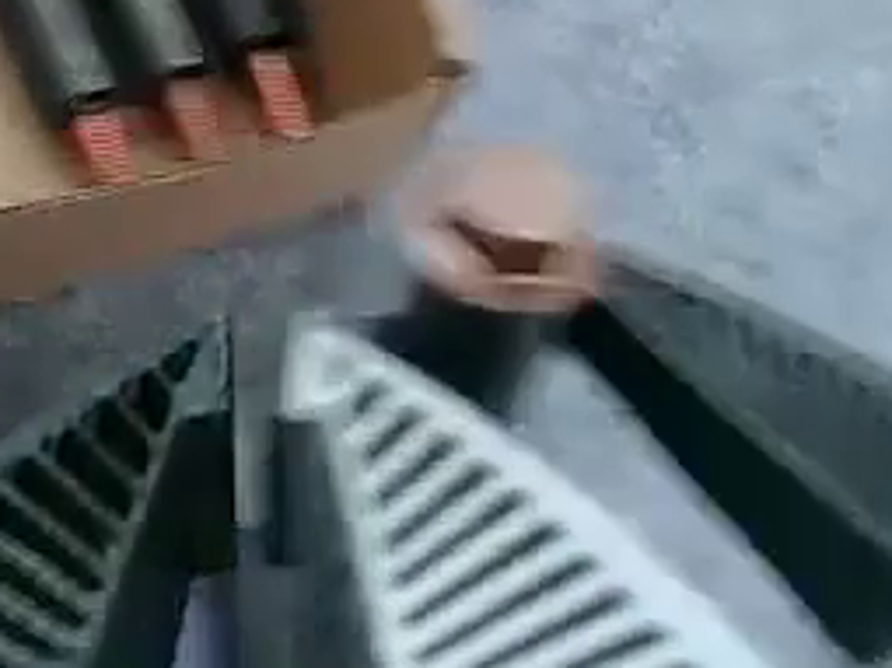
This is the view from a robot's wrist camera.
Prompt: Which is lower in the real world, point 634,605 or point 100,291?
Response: Point 100,291.

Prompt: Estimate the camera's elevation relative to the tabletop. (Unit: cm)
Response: About 29.9 centimeters.

